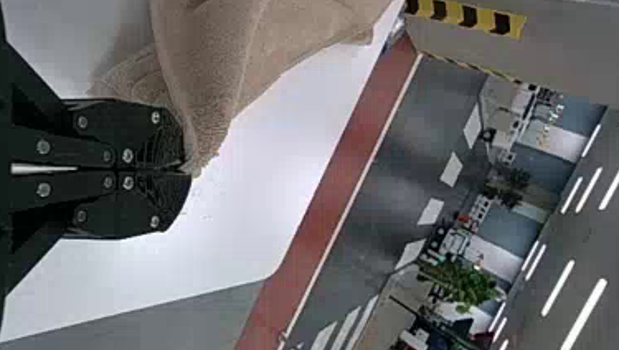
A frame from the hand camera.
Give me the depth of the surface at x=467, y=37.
about 7.6 feet

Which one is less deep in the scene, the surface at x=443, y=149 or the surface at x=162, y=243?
the surface at x=162, y=243

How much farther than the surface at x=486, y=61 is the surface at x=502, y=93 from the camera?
about 12.5 feet

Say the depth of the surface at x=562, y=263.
about 26.6 feet

